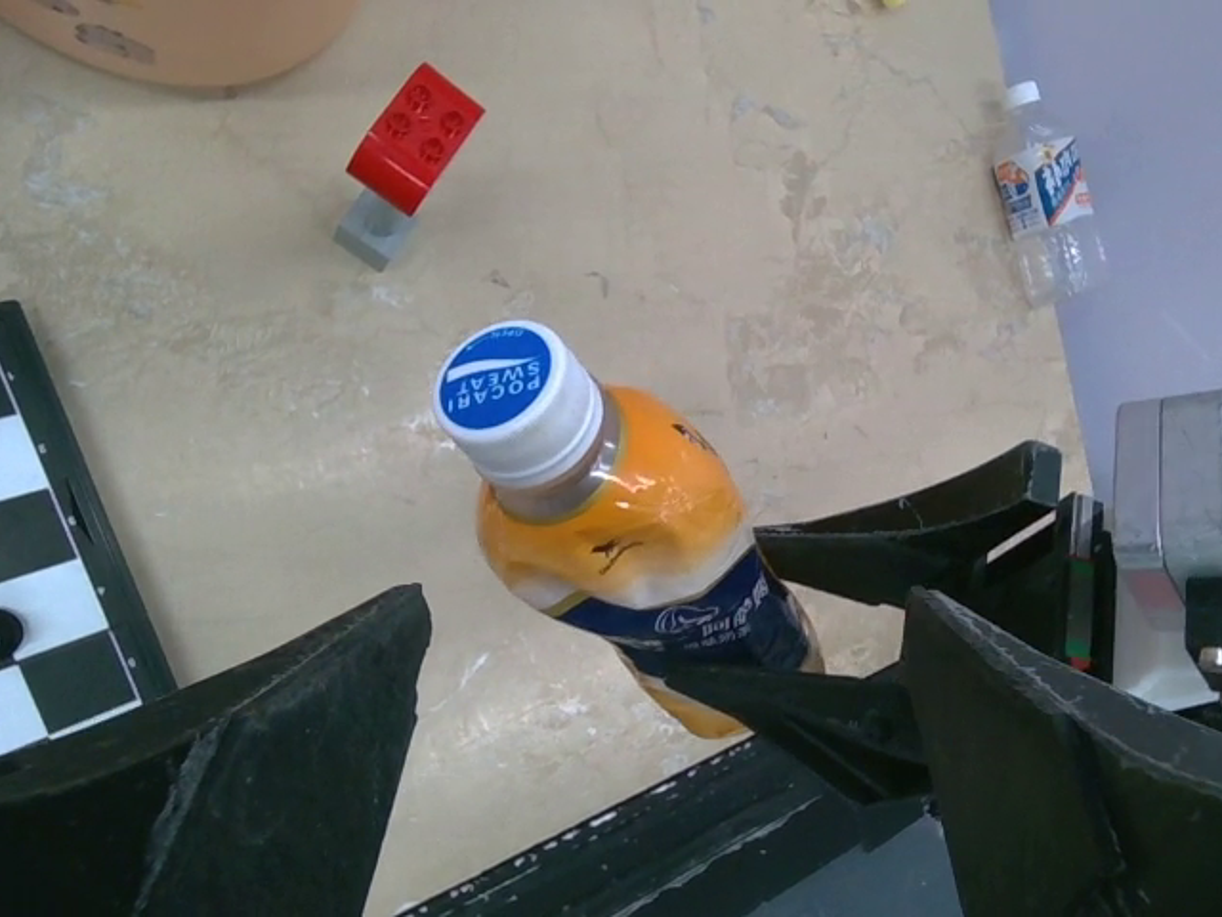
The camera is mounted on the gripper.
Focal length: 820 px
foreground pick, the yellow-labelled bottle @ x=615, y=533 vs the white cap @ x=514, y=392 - the white cap
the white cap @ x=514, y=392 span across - 2.8 cm
